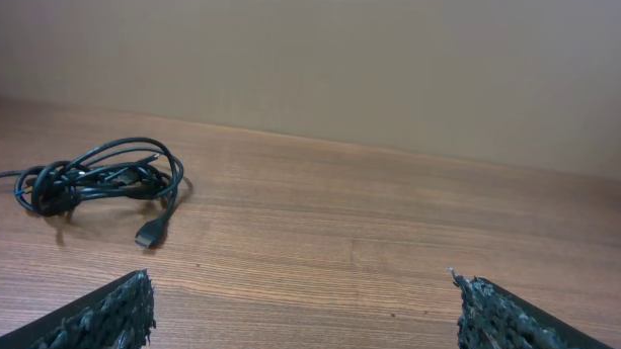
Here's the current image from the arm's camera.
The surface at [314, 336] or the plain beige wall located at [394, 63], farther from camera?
the plain beige wall located at [394, 63]
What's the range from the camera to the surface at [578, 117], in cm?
61.9 centimetres
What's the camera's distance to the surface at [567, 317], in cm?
32.9 centimetres
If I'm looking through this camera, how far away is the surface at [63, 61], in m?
0.559 metres
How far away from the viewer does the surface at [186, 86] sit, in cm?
58.4 centimetres
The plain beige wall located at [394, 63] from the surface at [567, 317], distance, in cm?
43.0 centimetres
